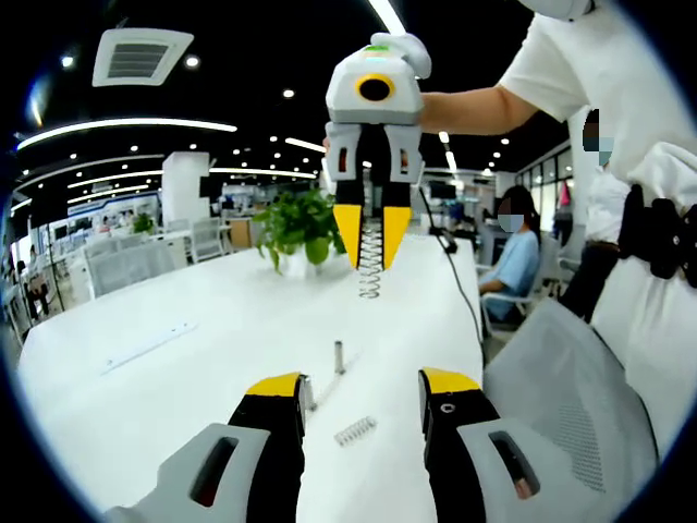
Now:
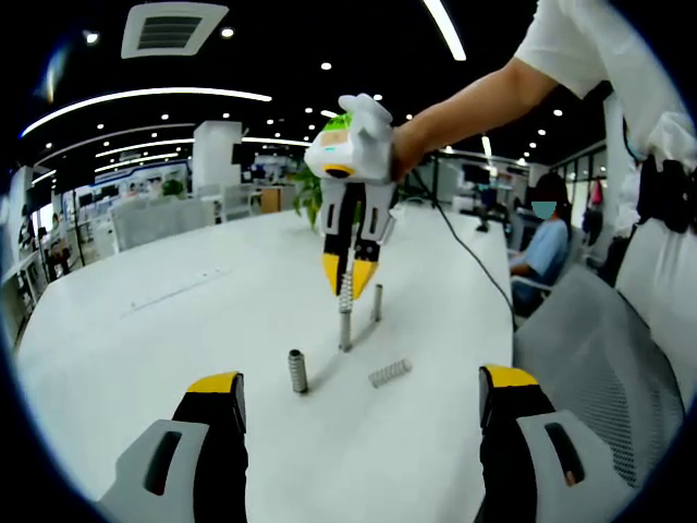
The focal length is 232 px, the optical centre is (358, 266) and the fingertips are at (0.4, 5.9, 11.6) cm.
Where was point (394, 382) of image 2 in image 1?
[360, 440]
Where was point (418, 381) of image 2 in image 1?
[384, 437]
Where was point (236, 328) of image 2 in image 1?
[210, 387]
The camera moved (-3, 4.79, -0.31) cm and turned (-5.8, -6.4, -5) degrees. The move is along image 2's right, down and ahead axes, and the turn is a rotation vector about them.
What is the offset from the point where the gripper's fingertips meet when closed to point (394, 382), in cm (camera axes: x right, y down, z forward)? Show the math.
Match in image 1: (360, 440)
Lens distortion: too large to triangulate
Estimated depth ≈ 23.7 cm
Right of the camera ≈ 4.2 cm
Down from the camera ≈ 13.2 cm
Offset = (right, down, depth) - fingertips = (4.2, 13.2, 23.7) - (0.4, 5.9, 11.6) = (3.8, 7.3, 12.1) cm
If I closed now, would that point be between the fingertips? no
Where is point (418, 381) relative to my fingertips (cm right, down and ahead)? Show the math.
Match in image 1: (384, 437)
Lens distortion: too large to triangulate
Estimated depth ≈ 23.7 cm
Right of the camera ≈ 7.0 cm
Down from the camera ≈ 13.4 cm
Offset = (right, down, depth) - fingertips = (7.0, 13.4, 23.7) - (0.4, 5.9, 11.6) = (6.6, 7.5, 12.1) cm
If I closed now, would that point be between the fingertips? no
